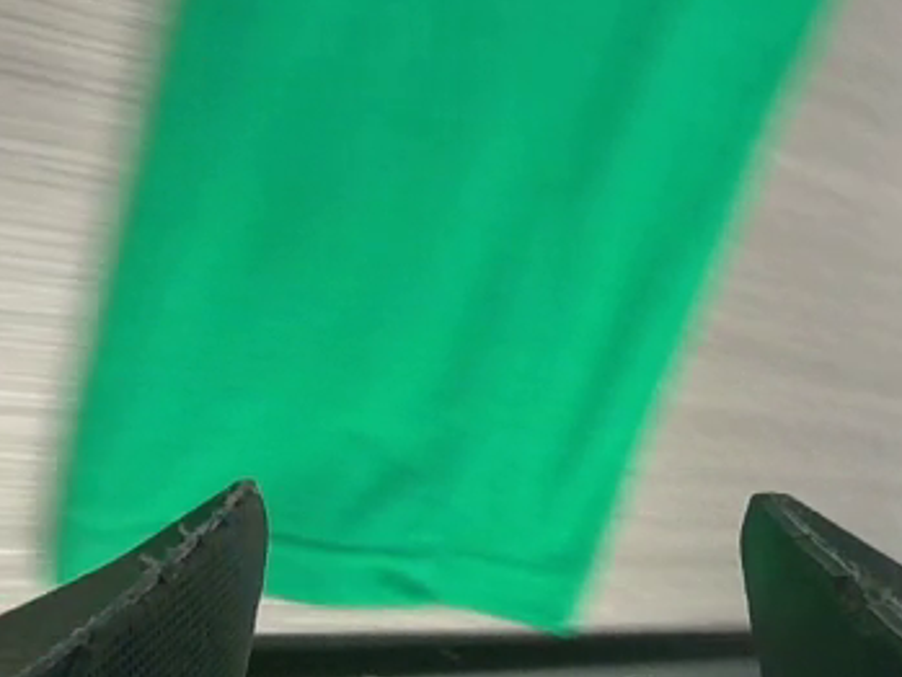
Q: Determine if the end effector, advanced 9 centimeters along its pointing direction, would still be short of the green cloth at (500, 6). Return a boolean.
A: true
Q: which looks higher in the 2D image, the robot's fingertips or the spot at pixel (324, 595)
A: the robot's fingertips
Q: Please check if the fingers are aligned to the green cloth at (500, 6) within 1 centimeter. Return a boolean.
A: false
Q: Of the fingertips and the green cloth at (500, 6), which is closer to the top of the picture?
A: the green cloth at (500, 6)
